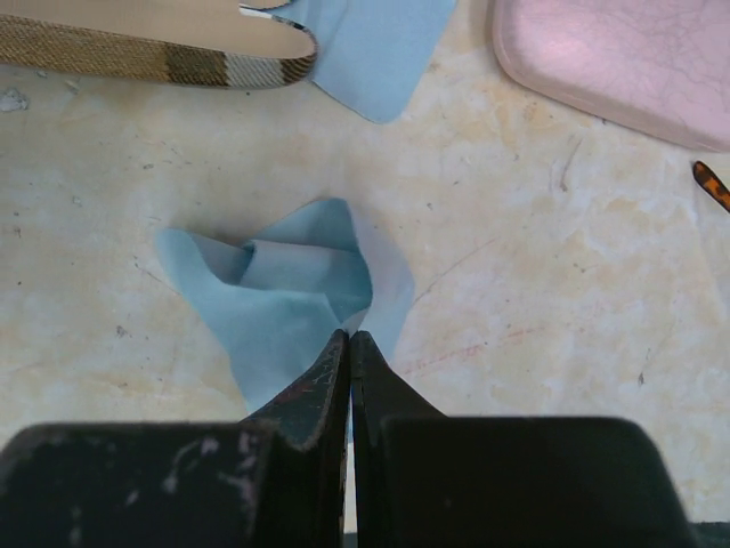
Input: Please report the distance between the lens and the pink case near (616, 63). Round it. Write numbers in words.
Output: eighteen centimetres
Input: What's the range from the camera to the crumpled blue cloth near (280, 287)? Round it. Write numbers in words.
Output: eighteen centimetres
Input: What is the distance between the camera and the bench near (536, 344)? Round it. Write numbers in words.
Output: twenty-three centimetres
